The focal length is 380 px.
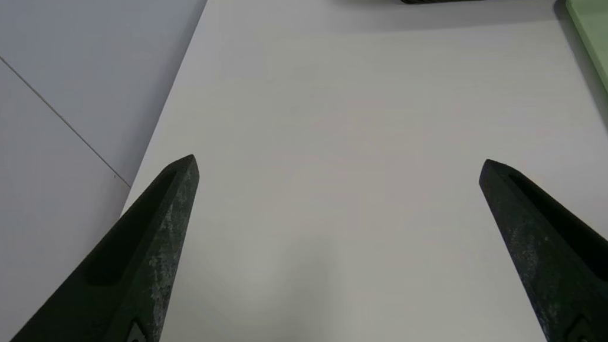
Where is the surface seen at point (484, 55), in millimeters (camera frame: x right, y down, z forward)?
(181, -115, 379)

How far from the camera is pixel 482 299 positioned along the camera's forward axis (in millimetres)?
248

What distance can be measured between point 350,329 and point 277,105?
0.225 meters

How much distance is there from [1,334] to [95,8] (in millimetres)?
266

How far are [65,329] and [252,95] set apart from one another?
35.2 cm

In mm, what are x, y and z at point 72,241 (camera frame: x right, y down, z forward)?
(-189, 57, 308)

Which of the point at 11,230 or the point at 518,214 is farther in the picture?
the point at 11,230

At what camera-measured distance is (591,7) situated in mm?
391

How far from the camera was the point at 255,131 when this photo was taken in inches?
14.52

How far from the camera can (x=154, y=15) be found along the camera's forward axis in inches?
16.64

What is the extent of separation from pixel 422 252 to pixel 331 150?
0.120m

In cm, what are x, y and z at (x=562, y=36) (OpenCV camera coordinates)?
(25.9, -13.5, 37.7)

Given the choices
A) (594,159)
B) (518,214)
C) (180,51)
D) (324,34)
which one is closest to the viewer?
(518,214)

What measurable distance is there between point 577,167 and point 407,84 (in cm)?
16.2

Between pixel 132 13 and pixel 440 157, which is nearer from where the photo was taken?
pixel 440 157

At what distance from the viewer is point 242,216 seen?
0.316 m

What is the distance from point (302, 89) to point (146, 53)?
6.81 inches

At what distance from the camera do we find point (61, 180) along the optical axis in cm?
30.0

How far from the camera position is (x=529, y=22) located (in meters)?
0.396

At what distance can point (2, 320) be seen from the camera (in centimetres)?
25.1

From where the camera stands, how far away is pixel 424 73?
0.378 m

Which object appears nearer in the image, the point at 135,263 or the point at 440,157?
the point at 135,263

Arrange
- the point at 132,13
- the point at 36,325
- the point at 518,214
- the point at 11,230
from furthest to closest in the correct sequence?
the point at 132,13 > the point at 11,230 > the point at 518,214 > the point at 36,325
